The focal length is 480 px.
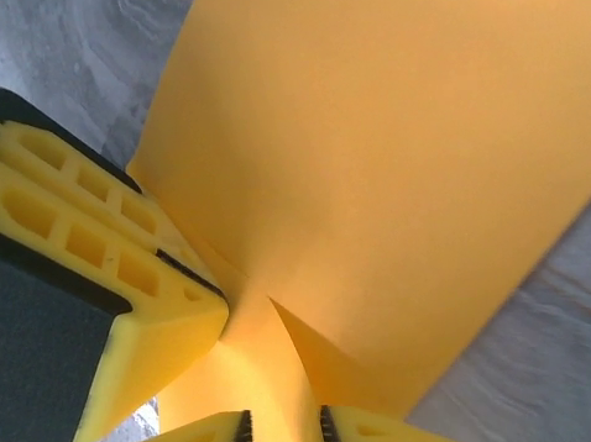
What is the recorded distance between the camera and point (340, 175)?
0.105m

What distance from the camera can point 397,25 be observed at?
0.099 metres

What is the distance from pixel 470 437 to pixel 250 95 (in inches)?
3.48

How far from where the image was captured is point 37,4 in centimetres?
15.0

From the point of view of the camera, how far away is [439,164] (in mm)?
96

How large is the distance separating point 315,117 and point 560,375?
7.0 centimetres

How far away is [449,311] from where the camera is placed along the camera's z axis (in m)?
0.095

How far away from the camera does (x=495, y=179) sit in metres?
0.091

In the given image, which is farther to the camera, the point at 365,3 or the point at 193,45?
the point at 193,45

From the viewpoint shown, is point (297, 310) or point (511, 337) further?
point (297, 310)

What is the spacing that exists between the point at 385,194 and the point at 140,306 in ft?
0.175

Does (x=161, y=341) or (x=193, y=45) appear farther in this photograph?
(x=193, y=45)

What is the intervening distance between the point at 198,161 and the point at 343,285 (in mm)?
49

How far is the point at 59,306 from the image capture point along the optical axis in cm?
7.6

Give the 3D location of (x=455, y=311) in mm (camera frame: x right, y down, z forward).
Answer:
(31, 18, 95)

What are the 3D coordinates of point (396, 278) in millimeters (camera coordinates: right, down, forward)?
(21, 12, 100)

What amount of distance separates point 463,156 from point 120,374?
7.7 centimetres

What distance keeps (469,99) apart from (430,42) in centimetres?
1.4

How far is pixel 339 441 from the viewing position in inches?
2.94

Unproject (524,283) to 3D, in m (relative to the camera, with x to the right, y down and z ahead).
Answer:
(0.042, 0.012, 0.089)

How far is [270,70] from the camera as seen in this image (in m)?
0.113
